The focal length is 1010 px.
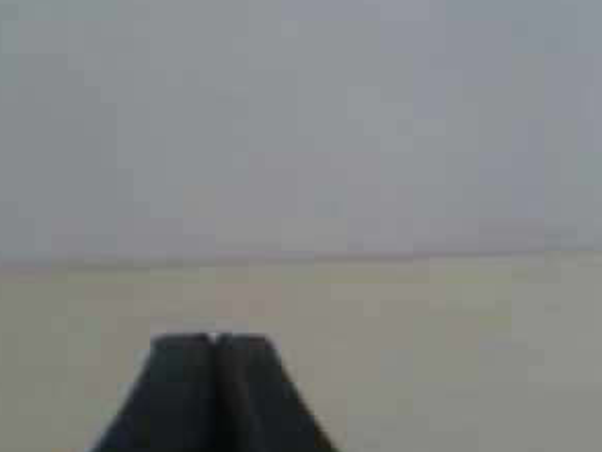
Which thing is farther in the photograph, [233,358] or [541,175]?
[541,175]

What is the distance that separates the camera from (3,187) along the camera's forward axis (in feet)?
2.219

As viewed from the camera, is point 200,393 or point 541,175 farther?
point 541,175

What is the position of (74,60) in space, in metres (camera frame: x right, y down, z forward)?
(-0.148, -0.108, 0.646)

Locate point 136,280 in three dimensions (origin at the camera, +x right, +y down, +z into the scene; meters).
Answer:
(-0.115, 0.038, 0.704)

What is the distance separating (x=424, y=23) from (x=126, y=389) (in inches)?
12.47

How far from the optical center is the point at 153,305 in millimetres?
672

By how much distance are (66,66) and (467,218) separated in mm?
321

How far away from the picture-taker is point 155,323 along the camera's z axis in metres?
0.651

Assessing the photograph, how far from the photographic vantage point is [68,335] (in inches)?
24.80

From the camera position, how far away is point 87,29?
0.638m

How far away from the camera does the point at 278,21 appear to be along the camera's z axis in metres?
0.667

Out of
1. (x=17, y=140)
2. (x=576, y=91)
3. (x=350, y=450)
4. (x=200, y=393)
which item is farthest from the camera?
(x=576, y=91)

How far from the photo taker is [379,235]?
0.764 metres

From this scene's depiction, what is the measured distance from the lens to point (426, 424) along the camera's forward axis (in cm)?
57.7

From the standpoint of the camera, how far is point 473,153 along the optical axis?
29.54 inches

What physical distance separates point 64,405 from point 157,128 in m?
0.206

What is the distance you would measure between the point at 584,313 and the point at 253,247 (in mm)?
229

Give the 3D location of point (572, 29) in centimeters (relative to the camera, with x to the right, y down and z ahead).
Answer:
(19.0, -13.9, 72.5)

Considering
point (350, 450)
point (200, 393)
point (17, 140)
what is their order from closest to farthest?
point (200, 393)
point (350, 450)
point (17, 140)

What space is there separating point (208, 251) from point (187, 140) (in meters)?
0.090

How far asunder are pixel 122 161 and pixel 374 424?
0.250m

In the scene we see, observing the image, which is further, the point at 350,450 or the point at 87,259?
the point at 87,259
